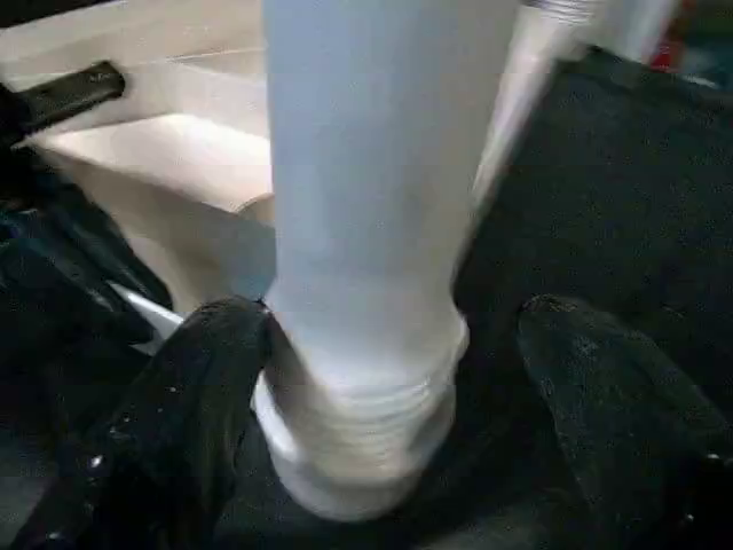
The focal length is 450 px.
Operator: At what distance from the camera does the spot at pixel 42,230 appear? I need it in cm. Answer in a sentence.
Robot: The z-distance from the camera to the spot at pixel 42,230 is 15.9 cm.
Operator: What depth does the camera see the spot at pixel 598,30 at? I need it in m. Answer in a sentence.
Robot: The camera sees the spot at pixel 598,30 at a depth of 0.463 m.
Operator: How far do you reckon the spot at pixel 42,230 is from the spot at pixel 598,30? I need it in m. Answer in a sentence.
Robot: The direct distance between the spot at pixel 42,230 and the spot at pixel 598,30 works out to 0.521 m.
